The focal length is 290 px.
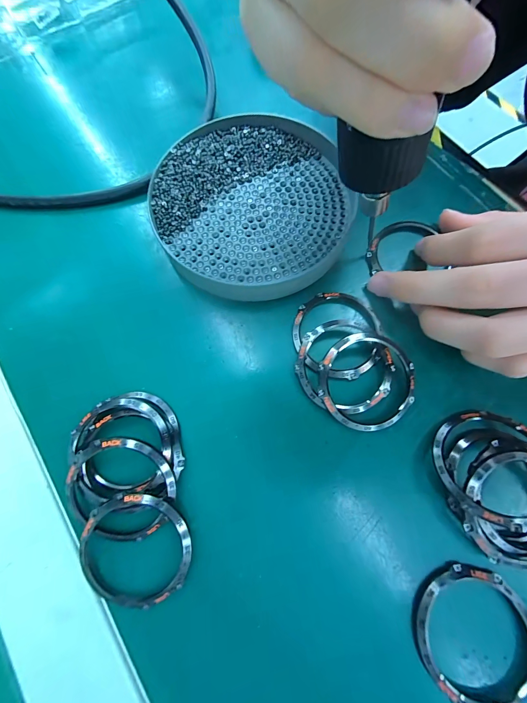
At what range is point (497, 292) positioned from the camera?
0.11 m

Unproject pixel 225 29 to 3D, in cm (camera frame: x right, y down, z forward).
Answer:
(-3.9, -33.3, 29.6)

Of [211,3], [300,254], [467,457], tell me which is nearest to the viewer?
[467,457]

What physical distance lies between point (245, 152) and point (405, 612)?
40.2 centimetres

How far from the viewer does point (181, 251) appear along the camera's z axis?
0.16m

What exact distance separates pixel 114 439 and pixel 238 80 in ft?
1.38

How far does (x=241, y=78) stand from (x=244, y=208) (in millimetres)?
290

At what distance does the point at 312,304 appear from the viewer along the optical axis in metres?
0.16

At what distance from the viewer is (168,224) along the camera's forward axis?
163mm

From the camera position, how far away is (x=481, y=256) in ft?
0.40

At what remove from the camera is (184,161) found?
16.7 cm

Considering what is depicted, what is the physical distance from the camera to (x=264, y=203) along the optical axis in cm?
16.9

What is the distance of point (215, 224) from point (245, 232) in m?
0.02

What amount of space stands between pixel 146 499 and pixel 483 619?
164 mm

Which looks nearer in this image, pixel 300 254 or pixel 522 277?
pixel 522 277

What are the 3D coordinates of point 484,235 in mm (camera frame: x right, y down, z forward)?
(93, -49, 120)

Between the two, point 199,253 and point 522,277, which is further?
point 199,253

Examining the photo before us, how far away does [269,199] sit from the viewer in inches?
6.68

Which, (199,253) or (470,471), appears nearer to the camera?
(470,471)

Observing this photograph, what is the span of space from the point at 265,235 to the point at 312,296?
0.04 meters

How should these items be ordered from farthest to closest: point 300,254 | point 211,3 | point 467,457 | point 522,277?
1. point 211,3
2. point 300,254
3. point 467,457
4. point 522,277

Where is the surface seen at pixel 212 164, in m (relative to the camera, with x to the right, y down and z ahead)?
(-0.030, -0.111, 0.170)

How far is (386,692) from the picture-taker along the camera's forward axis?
192mm
